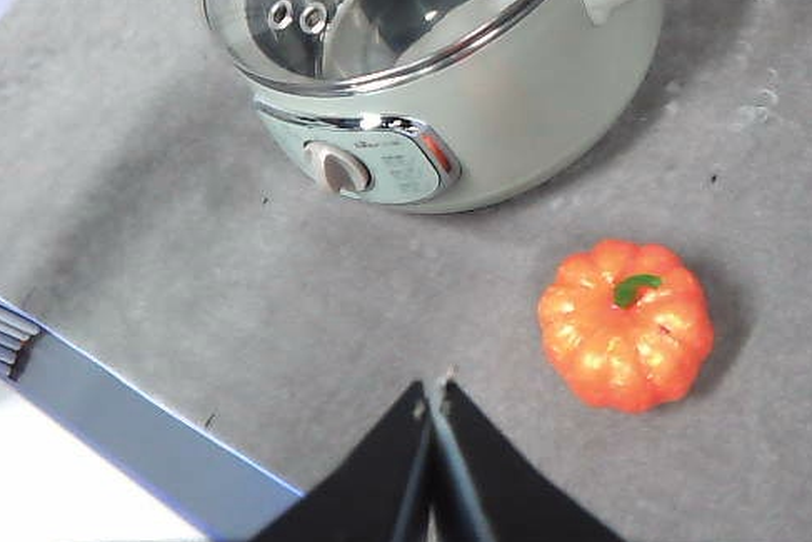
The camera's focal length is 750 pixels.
From the camera's view, relative to the pumpkin, the lidded pot at pixel (456, 107) is on the left.
Looking at the image, the lidded pot at pixel (456, 107) is positioned relative to the pumpkin in this vertical direction: up.
